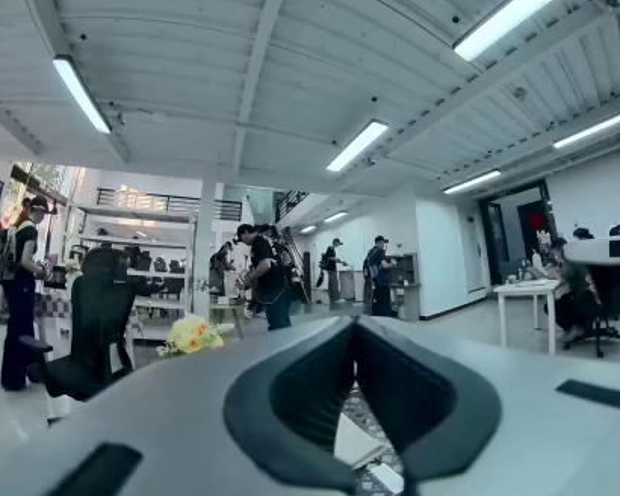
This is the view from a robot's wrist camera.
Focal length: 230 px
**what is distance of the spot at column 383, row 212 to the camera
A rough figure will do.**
The spot at column 383, row 212 sits about 4.86 metres away.

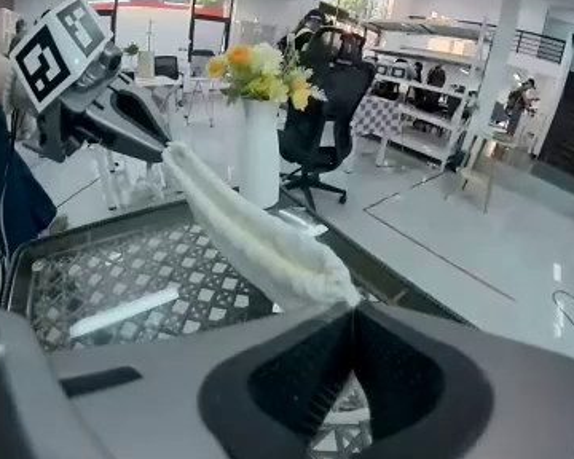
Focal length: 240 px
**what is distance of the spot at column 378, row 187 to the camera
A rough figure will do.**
The spot at column 378, row 187 sits about 2.15 metres away.

